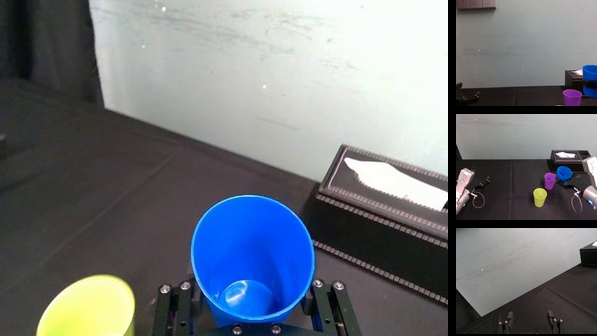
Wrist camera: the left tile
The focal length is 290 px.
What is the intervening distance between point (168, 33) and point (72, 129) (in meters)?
0.397

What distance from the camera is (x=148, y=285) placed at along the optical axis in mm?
327

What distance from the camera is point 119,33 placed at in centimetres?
90.1

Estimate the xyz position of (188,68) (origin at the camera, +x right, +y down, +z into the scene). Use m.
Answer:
(-0.100, -0.284, 0.836)

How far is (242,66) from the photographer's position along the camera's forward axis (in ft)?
2.465

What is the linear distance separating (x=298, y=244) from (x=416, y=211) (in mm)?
230

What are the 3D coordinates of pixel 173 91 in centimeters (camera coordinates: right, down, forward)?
(-15.5, -23.6, 90.5)

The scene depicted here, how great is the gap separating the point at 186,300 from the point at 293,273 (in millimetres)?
62

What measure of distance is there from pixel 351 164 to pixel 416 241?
11.5 centimetres

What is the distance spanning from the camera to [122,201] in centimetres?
43.4

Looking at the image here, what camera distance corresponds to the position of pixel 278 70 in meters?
0.709

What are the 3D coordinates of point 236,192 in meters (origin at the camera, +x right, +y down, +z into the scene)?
(0.019, 0.039, 0.468)

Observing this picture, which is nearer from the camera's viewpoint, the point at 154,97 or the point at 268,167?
the point at 268,167

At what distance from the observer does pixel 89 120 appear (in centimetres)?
62.9

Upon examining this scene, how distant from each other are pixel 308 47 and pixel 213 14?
10.01 inches

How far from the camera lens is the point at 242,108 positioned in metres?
0.811

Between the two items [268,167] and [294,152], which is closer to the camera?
[268,167]

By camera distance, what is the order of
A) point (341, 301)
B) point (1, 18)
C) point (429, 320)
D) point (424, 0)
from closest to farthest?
point (341, 301), point (429, 320), point (424, 0), point (1, 18)

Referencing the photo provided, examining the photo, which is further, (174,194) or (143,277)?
(174,194)

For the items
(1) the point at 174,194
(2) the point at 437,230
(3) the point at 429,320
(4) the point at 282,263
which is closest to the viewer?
(4) the point at 282,263

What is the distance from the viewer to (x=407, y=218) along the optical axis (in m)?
0.303

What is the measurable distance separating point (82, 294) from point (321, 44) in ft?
2.078

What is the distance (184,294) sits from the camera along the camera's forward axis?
0.149 meters
